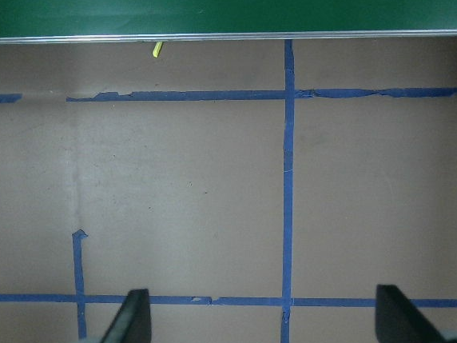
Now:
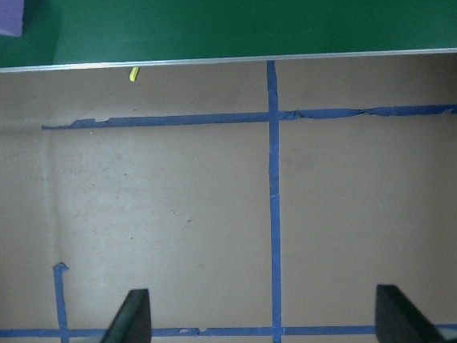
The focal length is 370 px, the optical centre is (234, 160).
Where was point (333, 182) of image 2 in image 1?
[344, 159]
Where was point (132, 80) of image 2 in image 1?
[155, 55]
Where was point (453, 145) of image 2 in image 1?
out of view
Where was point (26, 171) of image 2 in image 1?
[50, 141]
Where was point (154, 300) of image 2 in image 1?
[169, 268]
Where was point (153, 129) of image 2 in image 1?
[174, 103]
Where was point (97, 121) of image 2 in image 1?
[120, 94]
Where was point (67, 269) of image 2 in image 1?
[86, 236]
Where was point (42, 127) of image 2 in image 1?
[67, 99]
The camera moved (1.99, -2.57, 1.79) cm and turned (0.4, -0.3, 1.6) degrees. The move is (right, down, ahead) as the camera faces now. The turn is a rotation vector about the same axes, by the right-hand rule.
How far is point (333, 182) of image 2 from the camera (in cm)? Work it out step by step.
In image 1: (344, 159)
Lens distortion: small
Corrected for the turn = (344, 159) rotated by (-0.4, 0.3, -1.6) degrees = (346, 158)
Disparity in y = 158 - 182 = -24 px
Pixels from centre = 158 - 160 = -2 px
Depth = (focal length × move down - pixels from centre × move ahead) / disparity = (370 × (-2.57) - (-2) × 1.79) / (-24) = (-950.9 - (-3.58)) / (-24) = -947.32 / (-24) = 39.5 cm
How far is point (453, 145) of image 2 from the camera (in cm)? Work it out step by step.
In image 1: out of view, so can't triangulate
Depth ≈ 39.1 cm
